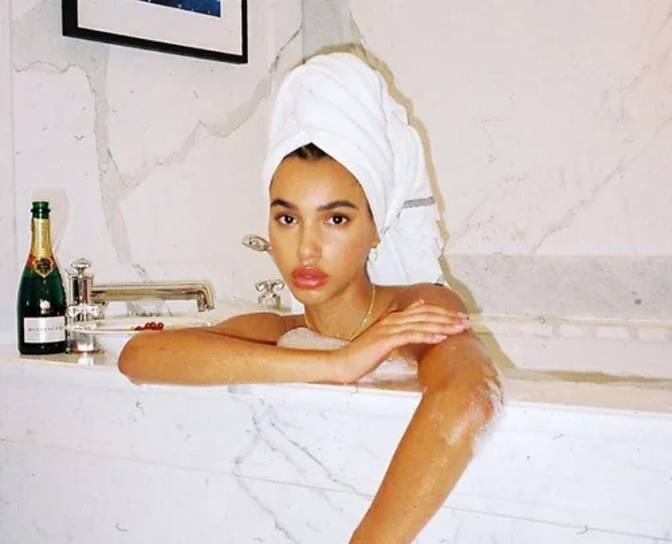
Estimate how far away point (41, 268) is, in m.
1.40
